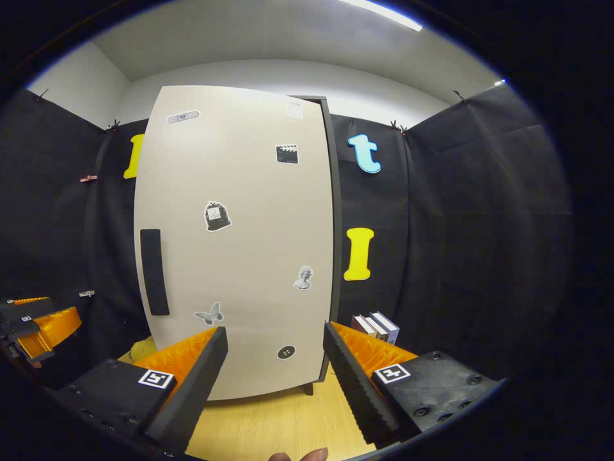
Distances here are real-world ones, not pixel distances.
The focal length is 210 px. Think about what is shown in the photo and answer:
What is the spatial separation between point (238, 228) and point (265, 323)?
11.3cm

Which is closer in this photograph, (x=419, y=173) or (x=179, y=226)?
(x=179, y=226)

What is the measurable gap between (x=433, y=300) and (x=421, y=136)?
61.8cm

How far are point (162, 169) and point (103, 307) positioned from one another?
0.560 meters

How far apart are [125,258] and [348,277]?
70.8 centimetres

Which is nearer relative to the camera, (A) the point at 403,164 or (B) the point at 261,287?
(B) the point at 261,287

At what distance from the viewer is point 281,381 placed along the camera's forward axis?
0.648ft

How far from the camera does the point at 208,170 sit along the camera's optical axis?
0.158 metres

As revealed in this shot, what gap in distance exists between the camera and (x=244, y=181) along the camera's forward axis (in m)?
0.175

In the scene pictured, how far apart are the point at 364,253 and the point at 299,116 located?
0.537 m

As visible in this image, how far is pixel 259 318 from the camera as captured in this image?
18.4 cm

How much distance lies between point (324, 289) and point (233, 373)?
0.156 m

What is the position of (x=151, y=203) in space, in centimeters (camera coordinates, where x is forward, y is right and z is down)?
(13.3, -12.8, -2.8)

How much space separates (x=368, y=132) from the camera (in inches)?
26.12

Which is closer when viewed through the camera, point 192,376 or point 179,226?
point 192,376

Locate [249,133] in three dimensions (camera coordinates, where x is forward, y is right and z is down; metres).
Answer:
(0.177, -0.052, -0.110)

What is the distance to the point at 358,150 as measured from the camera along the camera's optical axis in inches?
25.13

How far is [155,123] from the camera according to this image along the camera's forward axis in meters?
0.127

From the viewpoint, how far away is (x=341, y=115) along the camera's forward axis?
643 millimetres

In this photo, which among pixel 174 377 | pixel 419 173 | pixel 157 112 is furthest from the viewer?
pixel 419 173

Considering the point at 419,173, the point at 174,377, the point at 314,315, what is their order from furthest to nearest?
the point at 419,173 > the point at 314,315 > the point at 174,377

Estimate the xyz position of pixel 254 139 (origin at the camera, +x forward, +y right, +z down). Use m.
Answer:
(0.179, -0.048, -0.103)

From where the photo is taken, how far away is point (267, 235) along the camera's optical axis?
0.614 ft
